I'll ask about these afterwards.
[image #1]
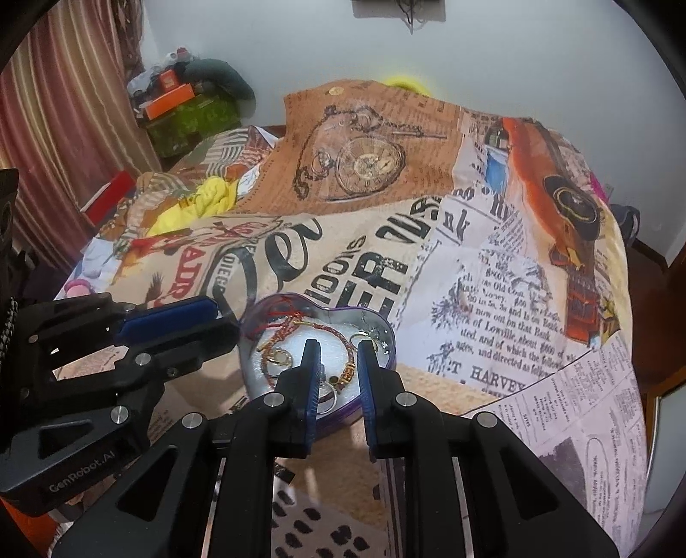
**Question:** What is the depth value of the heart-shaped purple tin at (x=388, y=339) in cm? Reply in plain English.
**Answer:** 16.1 cm or so.

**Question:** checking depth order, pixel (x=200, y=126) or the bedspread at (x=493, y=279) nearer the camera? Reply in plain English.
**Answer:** Looks like the bedspread at (x=493, y=279).

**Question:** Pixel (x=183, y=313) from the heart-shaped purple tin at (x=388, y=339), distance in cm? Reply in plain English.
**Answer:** Roughly 12.0 cm in a straight line.

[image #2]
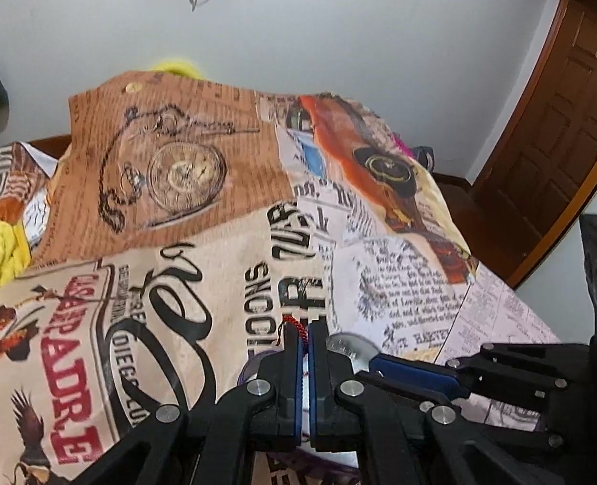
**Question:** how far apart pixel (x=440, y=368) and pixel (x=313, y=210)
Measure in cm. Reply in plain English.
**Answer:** Straight line: 26.2 cm.

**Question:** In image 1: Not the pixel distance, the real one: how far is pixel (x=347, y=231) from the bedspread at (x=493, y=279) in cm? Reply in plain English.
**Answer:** About 15.5 cm apart.

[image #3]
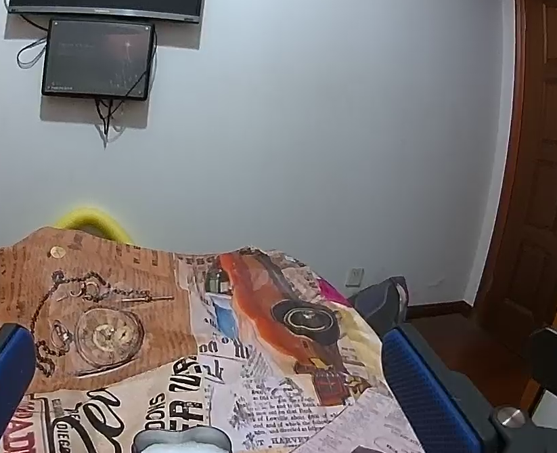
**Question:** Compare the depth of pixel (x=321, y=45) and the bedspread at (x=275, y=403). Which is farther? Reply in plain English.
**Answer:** Pixel (x=321, y=45) is more distant.

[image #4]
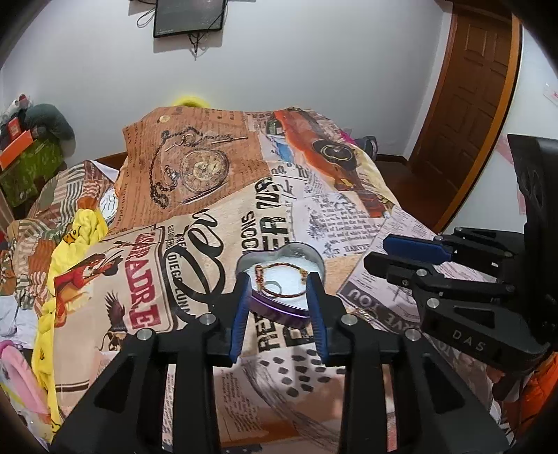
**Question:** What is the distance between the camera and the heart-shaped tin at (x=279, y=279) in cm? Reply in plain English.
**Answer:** 22.9 cm or so.

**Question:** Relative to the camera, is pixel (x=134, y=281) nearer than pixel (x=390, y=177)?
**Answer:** Yes

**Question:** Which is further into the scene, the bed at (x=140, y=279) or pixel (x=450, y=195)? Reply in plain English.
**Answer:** Pixel (x=450, y=195) is the more distant one.

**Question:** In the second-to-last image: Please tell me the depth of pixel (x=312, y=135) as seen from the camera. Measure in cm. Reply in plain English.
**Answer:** Depth: 172.7 cm.

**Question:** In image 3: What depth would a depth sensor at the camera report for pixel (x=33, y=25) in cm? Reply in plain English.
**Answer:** 122.2 cm or so.

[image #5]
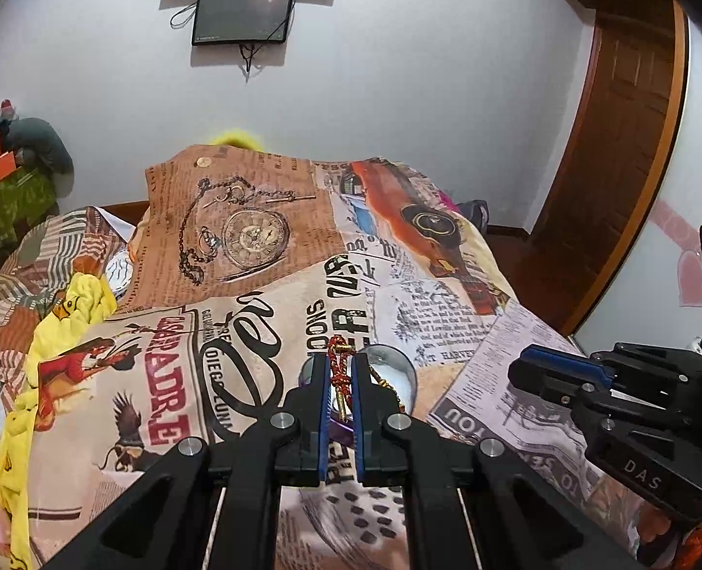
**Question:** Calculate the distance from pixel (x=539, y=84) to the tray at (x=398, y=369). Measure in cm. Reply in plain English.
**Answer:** Roughly 203.4 cm in a straight line.

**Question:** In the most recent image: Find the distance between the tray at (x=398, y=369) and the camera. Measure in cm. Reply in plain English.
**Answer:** The camera is 26.2 cm from the tray at (x=398, y=369).

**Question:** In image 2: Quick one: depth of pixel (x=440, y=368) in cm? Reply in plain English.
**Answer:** About 12.7 cm from the camera.

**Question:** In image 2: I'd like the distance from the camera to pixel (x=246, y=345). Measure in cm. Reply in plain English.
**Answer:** Pixel (x=246, y=345) sits about 19.9 cm away.

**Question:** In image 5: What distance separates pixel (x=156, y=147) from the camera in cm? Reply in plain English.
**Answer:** Maybe 107.2 cm.

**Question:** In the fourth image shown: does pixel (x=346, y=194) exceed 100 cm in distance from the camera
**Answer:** No

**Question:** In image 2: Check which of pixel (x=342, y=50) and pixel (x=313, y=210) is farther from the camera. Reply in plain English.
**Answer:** That would be pixel (x=342, y=50).

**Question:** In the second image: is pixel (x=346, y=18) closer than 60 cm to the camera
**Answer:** No

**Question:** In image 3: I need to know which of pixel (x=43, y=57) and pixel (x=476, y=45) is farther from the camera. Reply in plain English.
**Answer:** Pixel (x=476, y=45) is further.

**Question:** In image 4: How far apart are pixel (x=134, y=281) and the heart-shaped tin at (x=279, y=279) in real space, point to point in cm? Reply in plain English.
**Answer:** 18.6 cm or so.

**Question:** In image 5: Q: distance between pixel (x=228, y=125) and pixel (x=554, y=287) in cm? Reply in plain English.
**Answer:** They're about 210.8 cm apart.

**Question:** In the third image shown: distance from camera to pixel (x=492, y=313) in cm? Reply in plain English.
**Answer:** Estimated at 211.3 cm.

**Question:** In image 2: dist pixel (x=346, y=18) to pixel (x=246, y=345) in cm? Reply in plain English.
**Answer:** Around 139.9 cm, point to point.

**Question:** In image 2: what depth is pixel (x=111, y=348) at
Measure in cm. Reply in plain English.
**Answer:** Somewhere near 16.7 cm.

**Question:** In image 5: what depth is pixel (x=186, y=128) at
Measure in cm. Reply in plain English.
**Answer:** Around 107.3 cm.

